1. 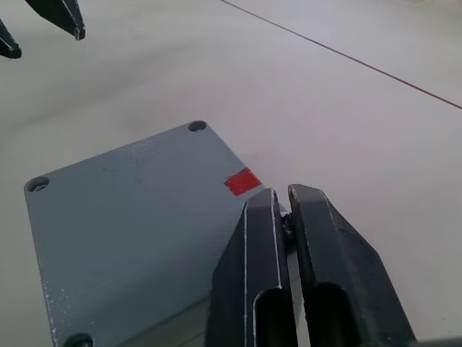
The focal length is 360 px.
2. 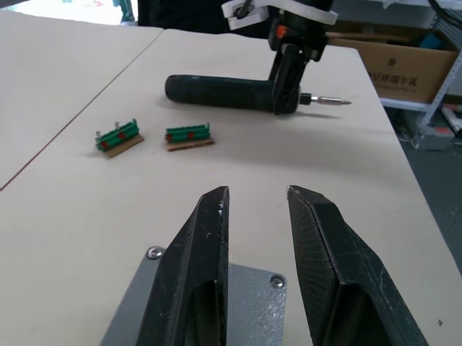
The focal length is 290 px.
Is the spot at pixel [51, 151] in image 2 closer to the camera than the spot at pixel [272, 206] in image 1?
No

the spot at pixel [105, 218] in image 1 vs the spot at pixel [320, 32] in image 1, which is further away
spot at pixel [320, 32] in image 1

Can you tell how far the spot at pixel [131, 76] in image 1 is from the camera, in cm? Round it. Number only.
29

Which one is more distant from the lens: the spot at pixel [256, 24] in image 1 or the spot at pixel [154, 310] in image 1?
spot at pixel [256, 24] in image 1

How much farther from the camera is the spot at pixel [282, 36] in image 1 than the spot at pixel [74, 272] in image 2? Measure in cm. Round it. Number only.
15

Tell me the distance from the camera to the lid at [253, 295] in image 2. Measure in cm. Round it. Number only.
14

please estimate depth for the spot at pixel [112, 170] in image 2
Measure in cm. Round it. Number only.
28

